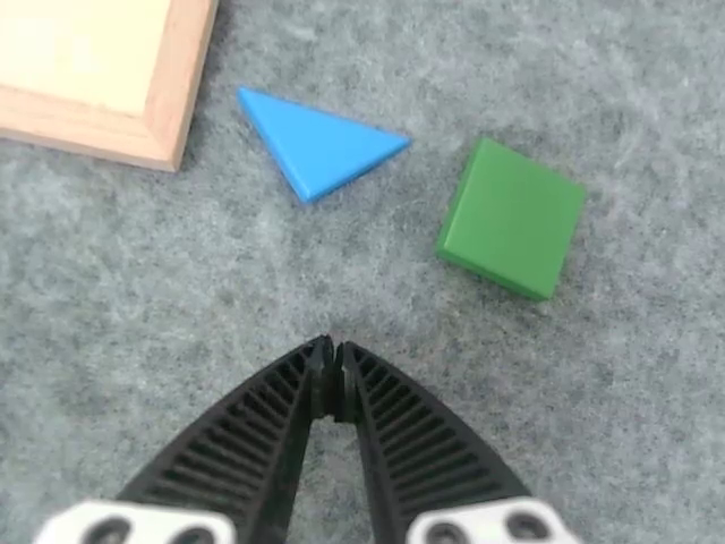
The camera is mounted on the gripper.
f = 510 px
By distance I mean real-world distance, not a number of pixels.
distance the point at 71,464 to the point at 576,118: 0.170 m
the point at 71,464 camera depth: 0.123 m
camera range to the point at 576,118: 0.162 m
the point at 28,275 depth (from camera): 0.126 m
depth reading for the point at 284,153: 0.134 m
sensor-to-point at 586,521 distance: 0.147 m
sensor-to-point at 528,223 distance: 0.144 m
